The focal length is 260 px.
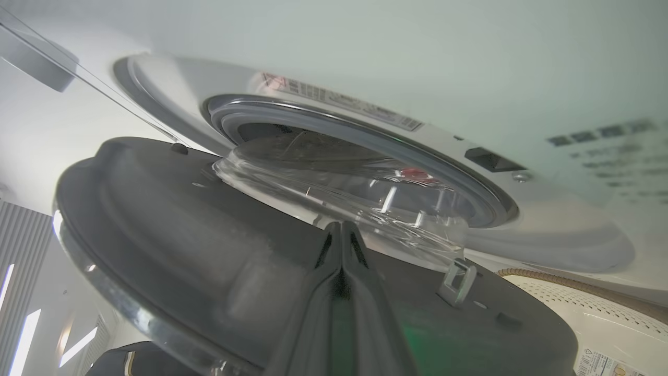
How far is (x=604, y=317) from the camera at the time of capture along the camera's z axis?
39.3 cm

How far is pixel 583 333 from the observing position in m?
0.411
